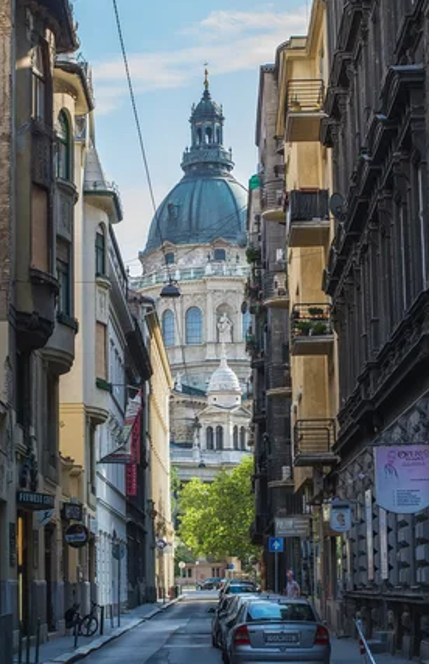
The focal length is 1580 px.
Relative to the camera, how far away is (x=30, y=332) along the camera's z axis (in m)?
33.1

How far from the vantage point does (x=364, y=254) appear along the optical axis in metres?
32.4

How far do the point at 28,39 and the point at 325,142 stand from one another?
30.4 feet

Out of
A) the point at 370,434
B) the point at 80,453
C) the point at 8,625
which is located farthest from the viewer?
the point at 80,453

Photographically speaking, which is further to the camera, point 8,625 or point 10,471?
point 10,471

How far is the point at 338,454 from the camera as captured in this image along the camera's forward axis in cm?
4027

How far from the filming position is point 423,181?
24.2 m

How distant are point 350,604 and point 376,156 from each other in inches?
500

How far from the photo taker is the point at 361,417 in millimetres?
31763

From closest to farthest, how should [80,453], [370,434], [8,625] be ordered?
1. [8,625]
2. [370,434]
3. [80,453]

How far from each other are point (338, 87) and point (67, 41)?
6.27 meters

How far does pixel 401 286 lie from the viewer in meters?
27.0

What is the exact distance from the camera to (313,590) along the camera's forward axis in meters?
52.0

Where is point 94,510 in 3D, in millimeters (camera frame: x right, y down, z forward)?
(-4014, 5955, 52663)

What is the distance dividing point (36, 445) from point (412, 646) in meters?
13.2

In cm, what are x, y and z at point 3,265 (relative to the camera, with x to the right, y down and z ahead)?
(-426, -135, 3195)

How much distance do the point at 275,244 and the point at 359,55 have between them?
33167 millimetres

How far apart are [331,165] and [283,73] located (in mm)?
11103

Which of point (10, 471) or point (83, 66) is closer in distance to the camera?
point (10, 471)

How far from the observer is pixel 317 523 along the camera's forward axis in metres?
49.2

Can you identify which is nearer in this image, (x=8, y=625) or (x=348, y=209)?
(x=8, y=625)

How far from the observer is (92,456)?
2047 inches

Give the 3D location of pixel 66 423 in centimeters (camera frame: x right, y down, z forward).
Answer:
(-456, 282, 4858)
